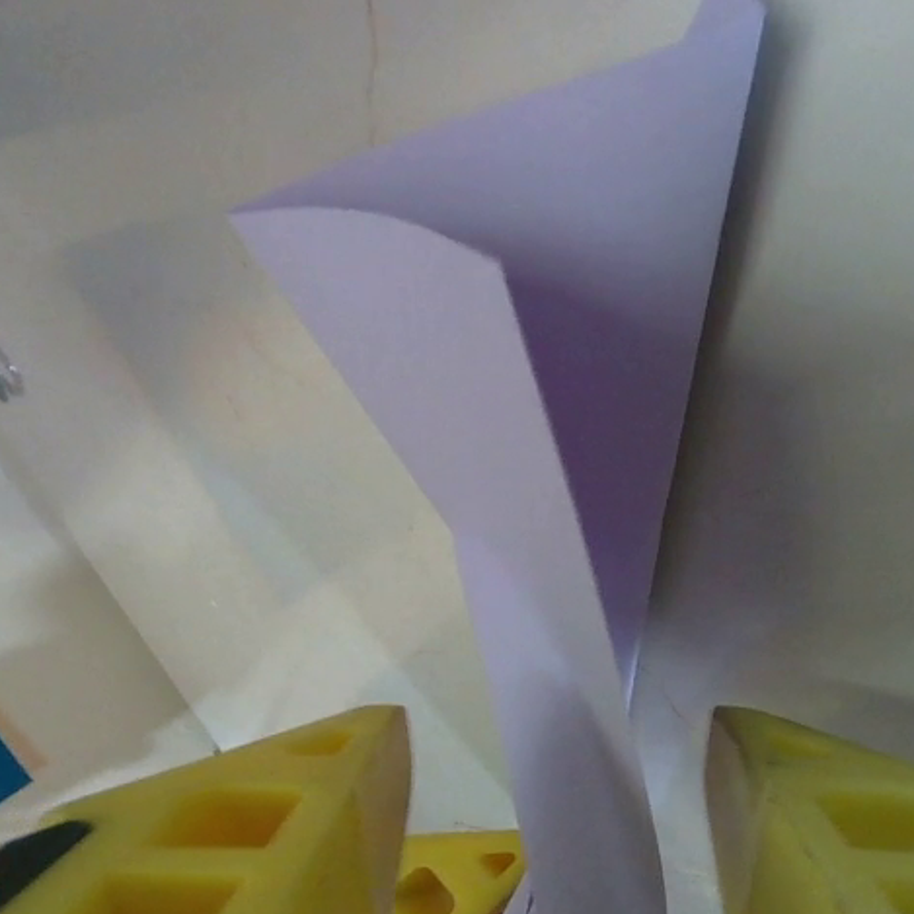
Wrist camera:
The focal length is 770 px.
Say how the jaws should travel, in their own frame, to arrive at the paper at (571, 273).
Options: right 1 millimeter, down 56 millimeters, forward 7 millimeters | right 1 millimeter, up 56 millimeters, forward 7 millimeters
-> right 1 millimeter, up 56 millimeters, forward 7 millimeters
